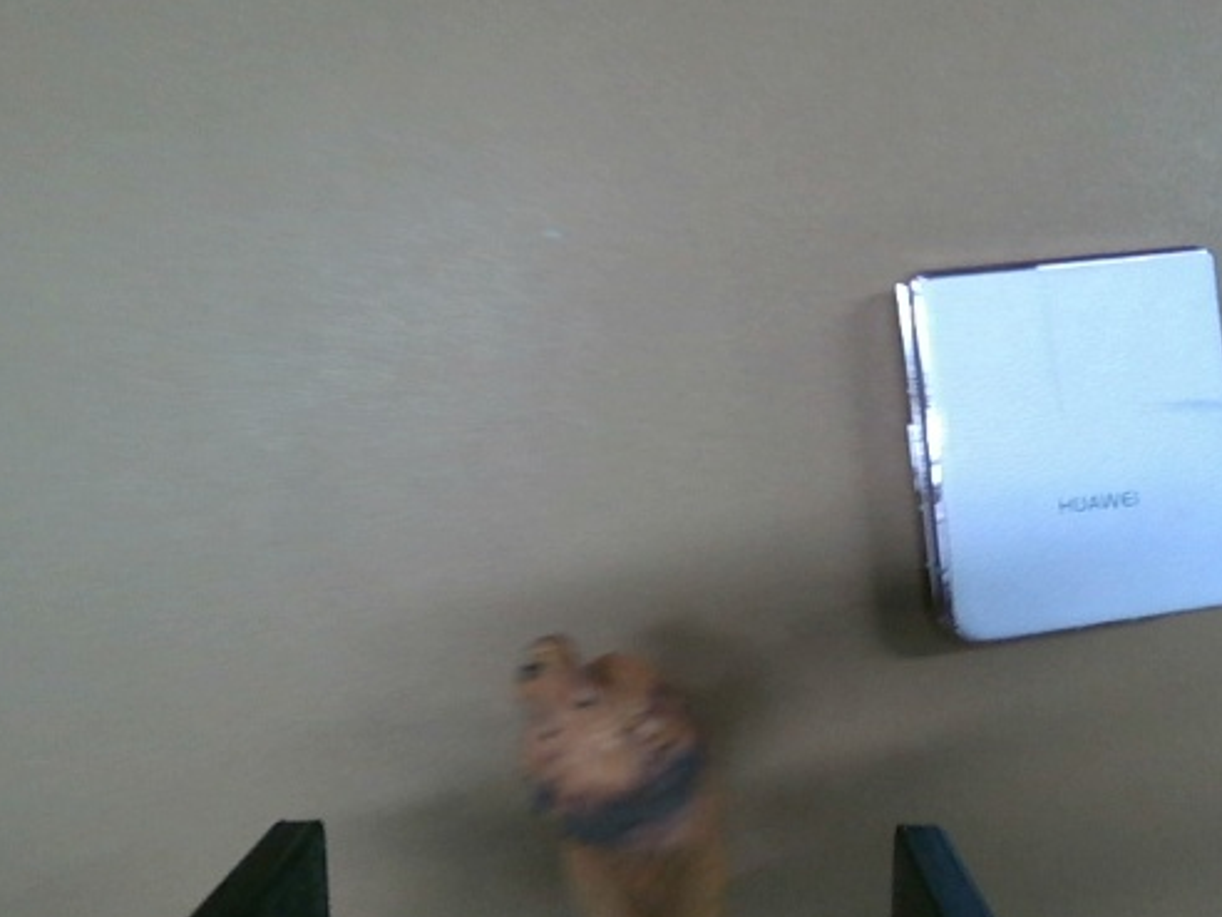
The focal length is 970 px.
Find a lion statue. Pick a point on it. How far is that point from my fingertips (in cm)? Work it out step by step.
Where the fingertips would meet: pixel (613, 846), depth ≈ 16.4 cm
Lion statue: pixel (629, 873), depth ≈ 18.8 cm
Forward = object depth - fingertip depth = 18.8 - 16.4 = 2.4 cm
Right of the fingertips ≈ 0.2 cm
Down from the fingertips ≈ 1.4 cm
Distance = √(forward² + right² + down²) = √(2.4² + 0.2² + 1.4²) = 2.8 cm
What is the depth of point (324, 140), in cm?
22.9
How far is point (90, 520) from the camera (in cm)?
22.7
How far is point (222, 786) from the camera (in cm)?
23.1
